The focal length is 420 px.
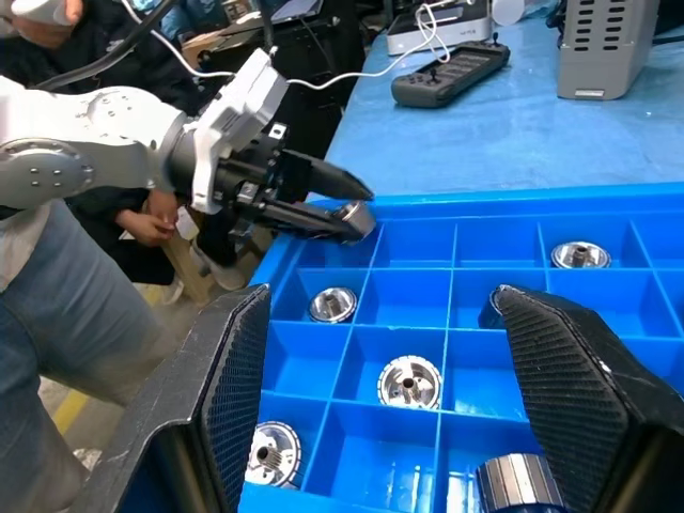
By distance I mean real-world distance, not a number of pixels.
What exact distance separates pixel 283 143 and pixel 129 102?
10.5 centimetres

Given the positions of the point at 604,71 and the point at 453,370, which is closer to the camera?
the point at 453,370

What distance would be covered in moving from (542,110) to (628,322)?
369 mm

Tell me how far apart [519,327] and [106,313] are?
581 millimetres

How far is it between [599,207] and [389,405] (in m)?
0.18

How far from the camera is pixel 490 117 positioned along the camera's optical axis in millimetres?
536

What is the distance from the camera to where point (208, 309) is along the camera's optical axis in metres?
0.09

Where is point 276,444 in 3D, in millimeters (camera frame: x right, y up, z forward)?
(-30, -90, 211)

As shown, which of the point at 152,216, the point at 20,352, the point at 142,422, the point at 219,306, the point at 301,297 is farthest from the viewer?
the point at 152,216

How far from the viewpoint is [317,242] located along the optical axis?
0.32 m

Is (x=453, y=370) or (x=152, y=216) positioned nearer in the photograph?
(x=453, y=370)

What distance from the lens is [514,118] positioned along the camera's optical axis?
20.36 inches

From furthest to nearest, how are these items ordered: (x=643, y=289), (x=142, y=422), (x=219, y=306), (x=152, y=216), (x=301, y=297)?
(x=152, y=216) > (x=301, y=297) > (x=643, y=289) > (x=219, y=306) > (x=142, y=422)

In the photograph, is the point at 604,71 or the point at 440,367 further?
the point at 604,71

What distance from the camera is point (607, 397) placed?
0.06 m

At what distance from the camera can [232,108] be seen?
233 mm

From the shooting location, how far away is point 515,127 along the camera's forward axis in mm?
497

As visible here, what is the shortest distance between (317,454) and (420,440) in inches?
2.16

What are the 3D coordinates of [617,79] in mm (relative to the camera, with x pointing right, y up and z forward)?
(335, 220, 500)

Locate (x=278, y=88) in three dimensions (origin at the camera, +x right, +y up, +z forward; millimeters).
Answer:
(-34, 102, 246)

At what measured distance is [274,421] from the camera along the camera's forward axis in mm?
220

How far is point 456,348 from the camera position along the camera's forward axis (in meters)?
0.24

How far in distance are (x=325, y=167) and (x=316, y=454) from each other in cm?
19.5
